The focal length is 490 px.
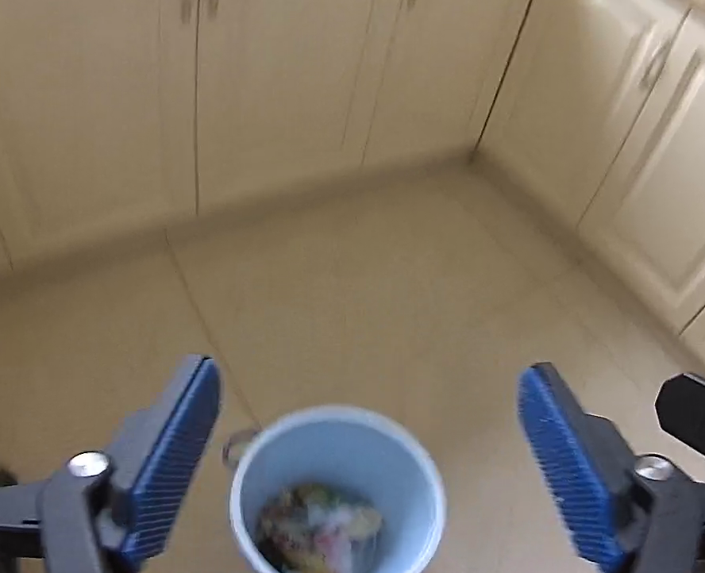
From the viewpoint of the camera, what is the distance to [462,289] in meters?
1.33

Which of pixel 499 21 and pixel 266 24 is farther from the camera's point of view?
pixel 499 21

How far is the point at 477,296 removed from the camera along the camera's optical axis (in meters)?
1.32

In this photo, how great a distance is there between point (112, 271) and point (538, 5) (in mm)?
1398

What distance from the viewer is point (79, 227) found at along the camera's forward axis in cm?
99.9

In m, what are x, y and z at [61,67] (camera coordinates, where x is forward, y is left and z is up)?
(0.709, 0.513, 0.364)

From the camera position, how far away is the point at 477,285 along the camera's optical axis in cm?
135.1

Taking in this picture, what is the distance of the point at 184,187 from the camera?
1.08m

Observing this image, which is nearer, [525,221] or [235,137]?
[235,137]

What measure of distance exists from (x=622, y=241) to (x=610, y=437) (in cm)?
143.9

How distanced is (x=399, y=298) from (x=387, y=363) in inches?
7.83

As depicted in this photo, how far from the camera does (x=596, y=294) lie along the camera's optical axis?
4.587 feet

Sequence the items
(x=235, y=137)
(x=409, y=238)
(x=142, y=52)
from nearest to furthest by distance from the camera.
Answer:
(x=142, y=52) < (x=235, y=137) < (x=409, y=238)

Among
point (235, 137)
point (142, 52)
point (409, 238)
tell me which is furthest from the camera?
point (409, 238)

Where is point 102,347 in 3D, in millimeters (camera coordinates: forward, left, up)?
(1014, 550, -145)

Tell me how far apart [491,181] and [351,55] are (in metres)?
0.80

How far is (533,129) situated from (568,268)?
17.80 inches

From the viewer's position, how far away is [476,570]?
858mm

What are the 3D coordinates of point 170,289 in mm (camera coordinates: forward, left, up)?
(1154, 435, -13)

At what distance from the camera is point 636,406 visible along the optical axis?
1.15 metres

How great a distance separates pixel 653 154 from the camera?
112.9 centimetres

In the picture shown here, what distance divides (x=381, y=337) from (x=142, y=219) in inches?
24.55
